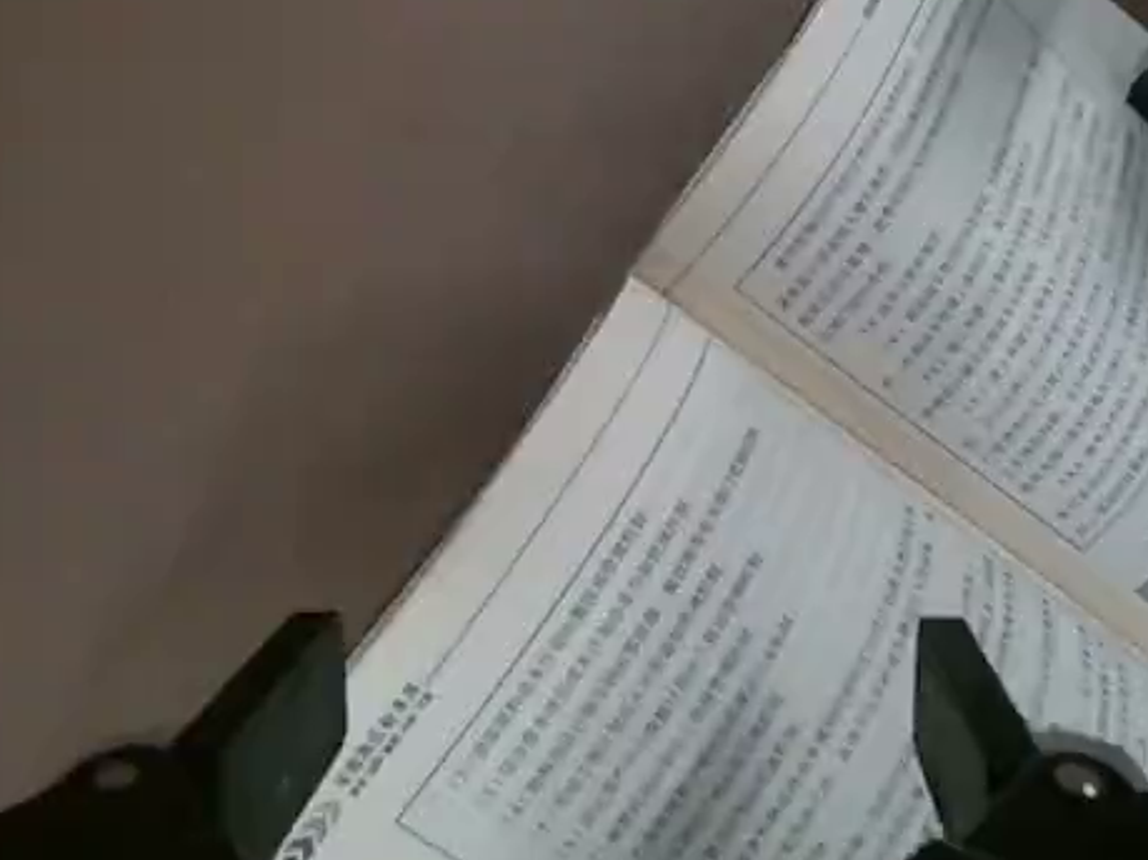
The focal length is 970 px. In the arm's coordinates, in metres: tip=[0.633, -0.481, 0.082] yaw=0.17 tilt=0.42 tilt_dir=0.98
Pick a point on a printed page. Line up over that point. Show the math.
Printed page: pixel (1141, 351)
Where the gripper would land: (589, 602)
Offset right in the picture ≈ 0.149 m
Offset up in the picture ≈ 0.059 m
Picture right, in the arm's axes = (cos(yaw), sin(yaw)) = (cos(0.17), sin(0.17)) = (0.986, 0.169)
Picture up, in the arm's axes = (-sin(yaw), cos(yaw)) = (-0.169, 0.986)
Move = offset right × picture right + offset up × picture up = 0.149 × (0.986, 0.169) + 0.059 × (-0.169, 0.986) = (0.137, 0.083) m
New position = tip + move = (0.633, -0.481) + (0.137, 0.083) = (0.770, -0.398) m
Length of the move = √(0.137² + 0.083²) = 0.160 m
Lined up before the move (within 0.02 m)? 0.160 ≥ 0.02, so no
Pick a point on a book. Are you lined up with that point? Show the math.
Book: pixel (1001, 358)
Where the gripper would land: (589, 602)
Offset right in the picture ≈ 0.106 m
Offset up in the picture ≈ 0.055 m
Picture right, in the arm's axes = (cos(yaw), sin(yaw)) = (cos(0.17), sin(0.17)) = (0.986, 0.169)
Picture up, in the arm's axes = (-sin(yaw), cos(yaw)) = (-0.169, 0.986)
Move = offset right × picture right + offset up × picture up = 0.106 × (0.986, 0.169) + 0.055 × (-0.169, 0.986) = (0.095, 0.072) m
New position = tip + move = (0.633, -0.481) + (0.095, 0.072) = (0.728, -0.409) m
Length of the move = √(0.095² + 0.072²) = 0.119 m
Lined up (within 0.02 m)? 0.119 ≥ 0.02, so no
